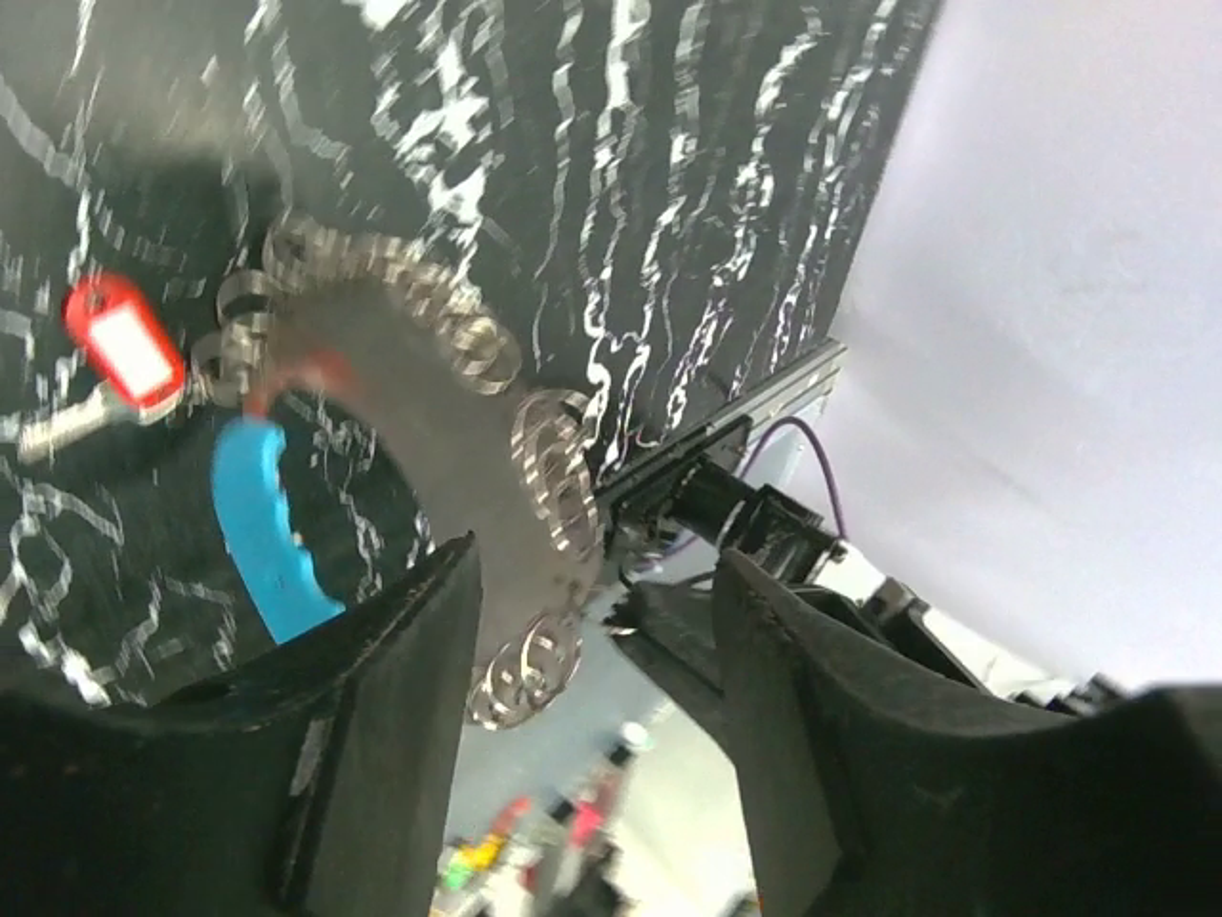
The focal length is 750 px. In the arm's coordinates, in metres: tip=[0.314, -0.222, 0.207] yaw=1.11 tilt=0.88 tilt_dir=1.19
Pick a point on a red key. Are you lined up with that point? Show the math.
Red key: at (111, 323)
Where the gripper would land if lowered straight down: (141, 249)
Offset right in the picture ≈ -0.019 m
Offset up in the picture ≈ -0.016 m
Picture right, in the arm's axes = (cos(yaw), sin(yaw)) = (cos(1.11), sin(1.11)) = (0.445, 0.896)
Picture up, in the arm's axes = (-sin(yaw), cos(yaw)) = (-0.896, 0.445)
Move = offset right * picture right + offset up * picture up = -0.019 * (0.445, 0.896) + (-0.016) * (-0.896, 0.445) = (0.006, -0.024) m
New position = tip + move = (0.314, -0.222) + (0.006, -0.024) = (0.320, -0.246) m
Length of the move = sqrt(0.006^2 + (-0.024)^2) = 0.025 m
Lined up (within 0.02 m)? 0.025 >= 0.02, so no
